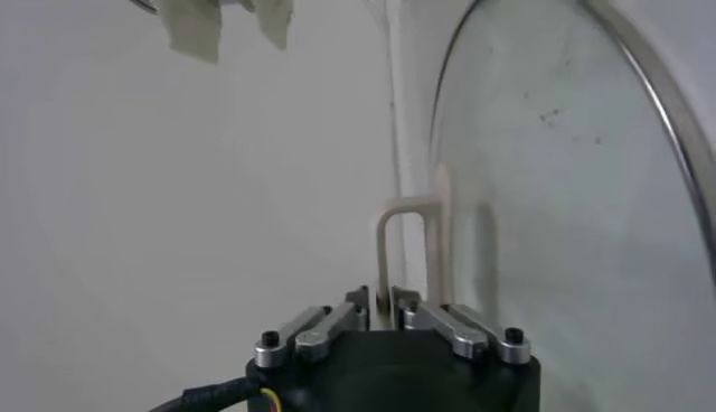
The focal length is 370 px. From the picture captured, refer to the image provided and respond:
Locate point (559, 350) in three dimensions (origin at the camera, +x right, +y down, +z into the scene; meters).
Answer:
(0.092, 0.063, 0.167)

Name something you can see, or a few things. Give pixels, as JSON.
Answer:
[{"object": "glass lid", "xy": [558, 168]}]

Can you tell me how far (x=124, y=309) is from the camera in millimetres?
638

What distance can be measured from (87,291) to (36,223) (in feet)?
0.457

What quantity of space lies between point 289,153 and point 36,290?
495 mm

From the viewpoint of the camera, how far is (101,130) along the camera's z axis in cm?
59.0

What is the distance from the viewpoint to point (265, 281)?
0.640 metres

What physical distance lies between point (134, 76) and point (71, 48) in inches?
4.07

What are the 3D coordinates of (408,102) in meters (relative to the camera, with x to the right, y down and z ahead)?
(0.060, -0.130, 0.439)

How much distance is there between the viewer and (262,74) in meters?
0.585

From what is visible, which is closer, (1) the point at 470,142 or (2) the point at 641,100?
(2) the point at 641,100

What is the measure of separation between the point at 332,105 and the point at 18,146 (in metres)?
0.512

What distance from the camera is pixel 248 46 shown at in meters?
0.578

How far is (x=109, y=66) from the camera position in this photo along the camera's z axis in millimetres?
576

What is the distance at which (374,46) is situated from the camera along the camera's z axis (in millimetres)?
583

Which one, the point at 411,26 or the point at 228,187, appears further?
the point at 228,187

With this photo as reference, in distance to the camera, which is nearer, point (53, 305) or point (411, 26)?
point (411, 26)

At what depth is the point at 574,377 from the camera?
0.158m
